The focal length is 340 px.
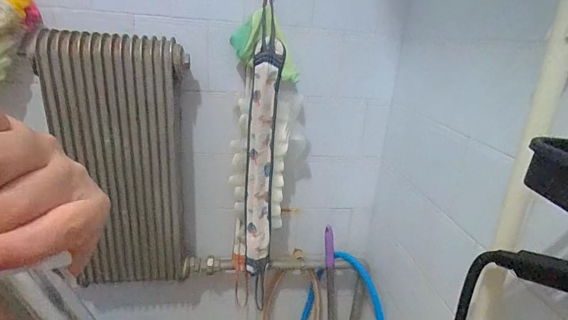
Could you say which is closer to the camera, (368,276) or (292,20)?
(292,20)

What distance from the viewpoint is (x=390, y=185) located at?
35.30 inches

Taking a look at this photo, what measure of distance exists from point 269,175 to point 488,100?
566mm

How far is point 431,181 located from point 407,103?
0.689 ft

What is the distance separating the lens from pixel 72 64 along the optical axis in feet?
2.135

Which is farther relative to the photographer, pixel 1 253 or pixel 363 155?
pixel 363 155

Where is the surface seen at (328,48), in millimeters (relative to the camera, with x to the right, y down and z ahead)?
(100, -249, 759)

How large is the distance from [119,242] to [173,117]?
315 mm

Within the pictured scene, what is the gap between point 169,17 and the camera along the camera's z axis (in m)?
0.714

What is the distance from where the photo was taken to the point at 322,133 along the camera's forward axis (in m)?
0.820

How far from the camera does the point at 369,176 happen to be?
904 mm

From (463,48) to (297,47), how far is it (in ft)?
1.377

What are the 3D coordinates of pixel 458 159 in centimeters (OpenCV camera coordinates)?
(43.8, -0.2, 85.4)

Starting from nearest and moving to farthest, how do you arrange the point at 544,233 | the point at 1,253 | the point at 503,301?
the point at 1,253 < the point at 544,233 < the point at 503,301

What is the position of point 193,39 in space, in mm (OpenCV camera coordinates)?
(-215, -284, 805)

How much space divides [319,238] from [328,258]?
0.073 meters

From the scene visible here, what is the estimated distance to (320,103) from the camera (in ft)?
2.502

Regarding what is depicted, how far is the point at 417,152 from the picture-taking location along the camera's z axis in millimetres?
874

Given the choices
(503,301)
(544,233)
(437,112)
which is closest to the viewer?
(544,233)

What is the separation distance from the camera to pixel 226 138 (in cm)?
80.5

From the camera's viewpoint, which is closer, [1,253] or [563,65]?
[1,253]

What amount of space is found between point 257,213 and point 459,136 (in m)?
0.536

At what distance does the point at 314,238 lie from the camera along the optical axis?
944mm
